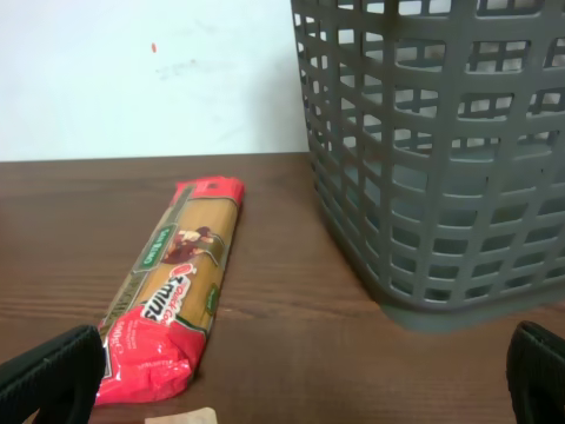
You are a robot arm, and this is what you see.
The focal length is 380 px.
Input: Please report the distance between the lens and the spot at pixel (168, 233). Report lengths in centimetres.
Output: ~38.0 cm
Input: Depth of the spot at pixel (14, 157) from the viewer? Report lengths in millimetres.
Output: ~642 mm
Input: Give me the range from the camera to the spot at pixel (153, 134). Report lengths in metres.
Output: ~0.616 m
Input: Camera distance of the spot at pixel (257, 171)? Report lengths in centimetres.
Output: ~56.8 cm
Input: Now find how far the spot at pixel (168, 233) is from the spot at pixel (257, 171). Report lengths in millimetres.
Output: ~218 mm
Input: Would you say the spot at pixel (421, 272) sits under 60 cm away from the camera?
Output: yes
